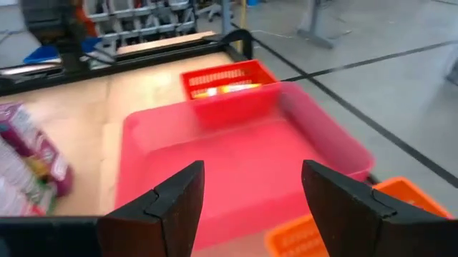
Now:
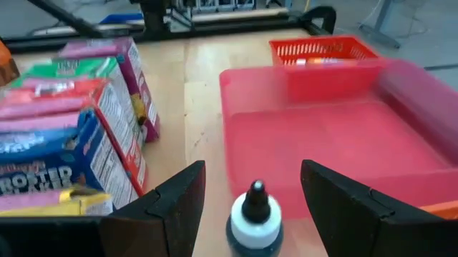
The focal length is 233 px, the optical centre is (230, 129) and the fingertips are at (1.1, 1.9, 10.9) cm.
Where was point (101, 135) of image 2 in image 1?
out of view
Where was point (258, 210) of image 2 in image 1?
out of view
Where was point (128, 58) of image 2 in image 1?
[11, 125]
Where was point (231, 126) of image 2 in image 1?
[143, 165]
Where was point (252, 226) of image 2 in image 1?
out of view
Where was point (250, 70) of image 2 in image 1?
[158, 108]
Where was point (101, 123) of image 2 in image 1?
out of view
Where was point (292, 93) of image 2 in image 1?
[203, 123]
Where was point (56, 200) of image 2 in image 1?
out of view
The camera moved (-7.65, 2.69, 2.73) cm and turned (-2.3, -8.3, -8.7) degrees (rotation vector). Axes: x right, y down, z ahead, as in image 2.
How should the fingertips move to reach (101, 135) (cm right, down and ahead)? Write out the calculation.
In image 1: out of view, so can't triangulate
Depth by eye: about 16.4 cm
Right of the camera = (x - centre x) * depth / focal length = (101 - 230) * 16.4 / 233 = -9.1 cm
Down from the camera = (y - centre y) * depth / focal length = (135 - 129) * 16.4 / 233 = 0.4 cm
Offset = (right, down, depth) - fingertips = (-9.1, 0.4, 16.4) - (1.1, 1.9, 10.9) = (-10.2, -1.5, 5.5) cm
If I closed now, would that point be between the fingertips? no
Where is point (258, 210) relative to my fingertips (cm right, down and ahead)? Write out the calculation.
In image 1: out of view, so can't triangulate
Depth by eye: about 11.4 cm
Right of the camera = (x - centre x) * depth / focal length = (258 - 230) * 11.4 / 233 = 1.4 cm
Down from the camera = (y - centre y) * depth / focal length = (210 - 129) * 11.4 / 233 = 4.0 cm
Offset = (right, down, depth) - fingertips = (1.4, 4.0, 11.4) - (1.1, 1.9, 10.9) = (0.3, 2.1, 0.5) cm
If I closed now, would that point be between the fingertips? no
